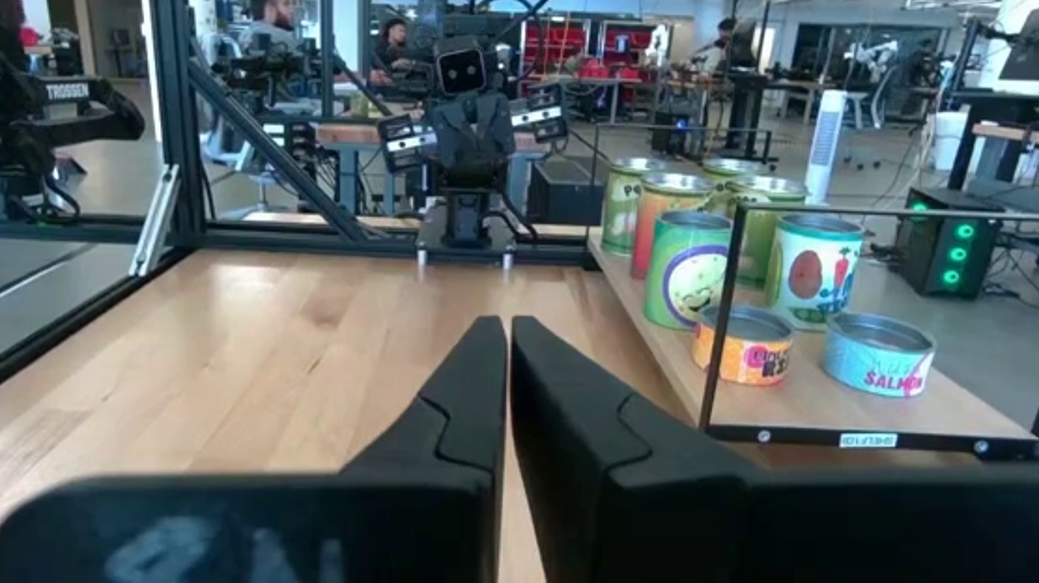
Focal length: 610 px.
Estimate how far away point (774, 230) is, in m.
0.564
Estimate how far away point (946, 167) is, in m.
3.953
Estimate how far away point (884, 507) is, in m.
0.033
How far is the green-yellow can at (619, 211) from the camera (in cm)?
67.9
